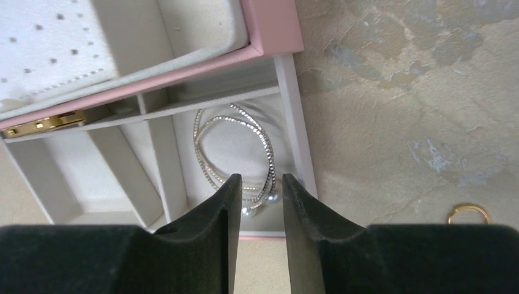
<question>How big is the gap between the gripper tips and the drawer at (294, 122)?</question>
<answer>Approximately 4 centimetres</answer>
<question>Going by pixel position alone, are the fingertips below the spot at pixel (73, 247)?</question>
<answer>No</answer>
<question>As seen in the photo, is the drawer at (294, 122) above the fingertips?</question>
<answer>Yes</answer>
